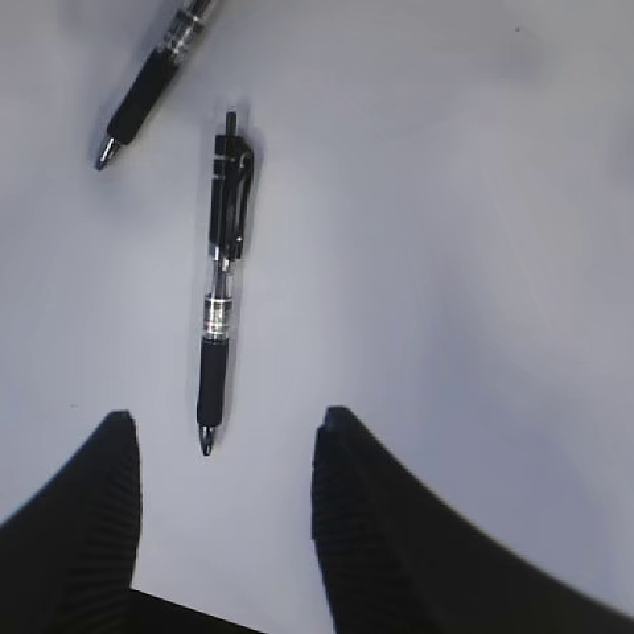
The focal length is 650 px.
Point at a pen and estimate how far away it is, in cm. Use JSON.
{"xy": [233, 152], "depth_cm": 25.3}
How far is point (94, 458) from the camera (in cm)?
9.7
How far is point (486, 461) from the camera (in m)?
0.261
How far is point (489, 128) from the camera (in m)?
0.235
